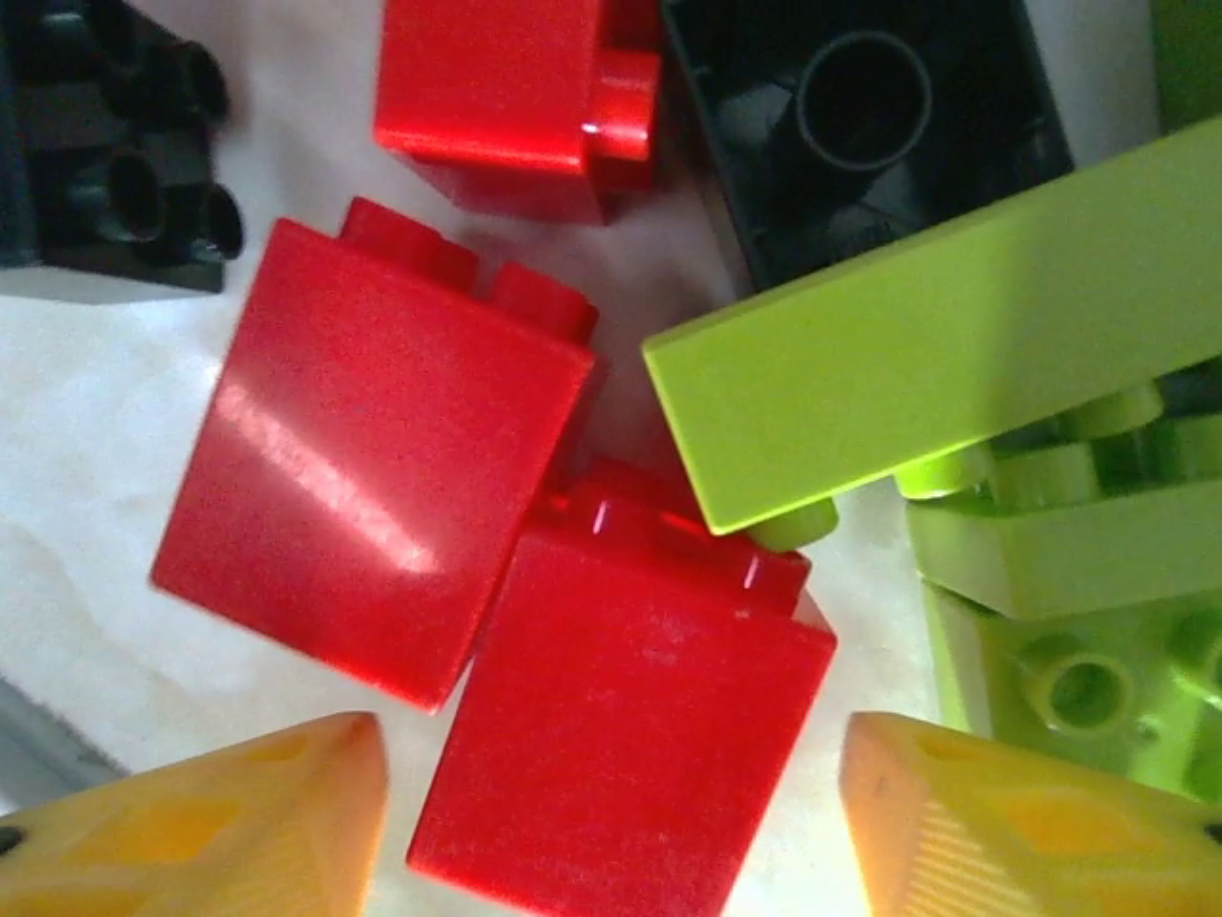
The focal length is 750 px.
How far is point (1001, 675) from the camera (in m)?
0.08
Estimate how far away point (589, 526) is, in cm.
7.4
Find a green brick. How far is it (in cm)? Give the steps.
Pixel: (936, 373)
Endpoints: (929, 230), (1007, 431)
Apparent span = sqrt((1007 - 929)^2 + (431 - 230)^2) = 216 px
Actual span: about 1.9 cm
Distance from the camera = focal length * actual span / apparent span = 750 * 1.9 / 216 = 6.6 cm
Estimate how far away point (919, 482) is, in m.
0.07
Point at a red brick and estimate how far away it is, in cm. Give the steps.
Pixel: (621, 719)
Endpoints: (472, 666), (780, 777)
Apparent span = sqrt((780 - 472)^2 + (777 - 666)^2) = 327 px
Actual span: about 3.2 cm
Distance from the camera = focal length * actual span / apparent span = 750 * 3.2 / 327 = 7.3 cm
